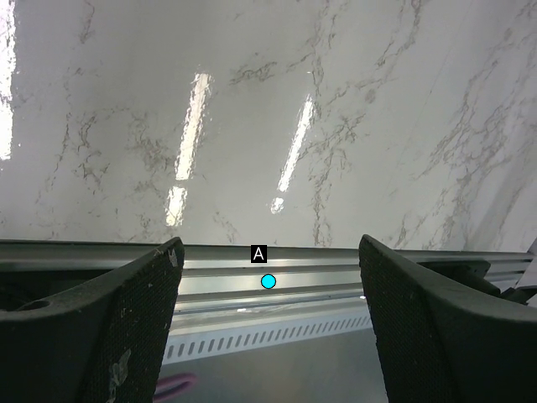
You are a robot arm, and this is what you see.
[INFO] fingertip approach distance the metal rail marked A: 8.0 cm
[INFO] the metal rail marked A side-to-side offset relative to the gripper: left by 0.3 cm
